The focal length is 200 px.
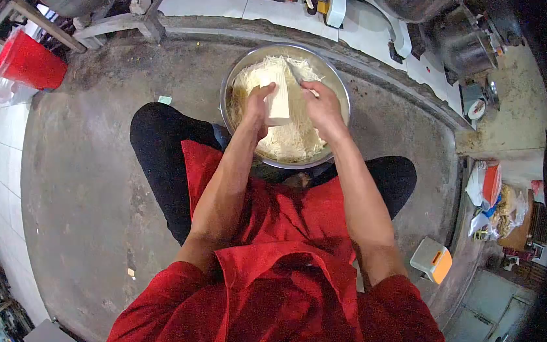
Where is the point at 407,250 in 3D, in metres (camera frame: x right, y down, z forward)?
(0.899, 0.507, 1.038)

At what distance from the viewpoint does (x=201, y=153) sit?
1.366ft

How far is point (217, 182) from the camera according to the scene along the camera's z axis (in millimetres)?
386

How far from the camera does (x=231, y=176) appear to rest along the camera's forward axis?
0.392m

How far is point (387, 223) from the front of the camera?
335 millimetres

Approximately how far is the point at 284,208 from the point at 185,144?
27.8 centimetres

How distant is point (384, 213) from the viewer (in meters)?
0.345

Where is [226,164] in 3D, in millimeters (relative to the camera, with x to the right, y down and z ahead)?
(-93, -14, 396)

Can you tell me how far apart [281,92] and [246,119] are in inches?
4.33

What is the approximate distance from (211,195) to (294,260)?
21.4cm

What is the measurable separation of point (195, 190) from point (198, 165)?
54 millimetres

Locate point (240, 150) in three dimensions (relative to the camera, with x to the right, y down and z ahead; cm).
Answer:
(-6.8, -4.2, 40.7)

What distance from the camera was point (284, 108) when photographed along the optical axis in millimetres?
436

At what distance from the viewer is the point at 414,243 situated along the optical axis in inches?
40.46

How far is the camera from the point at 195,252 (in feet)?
0.923

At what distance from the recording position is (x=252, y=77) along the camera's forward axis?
541 mm
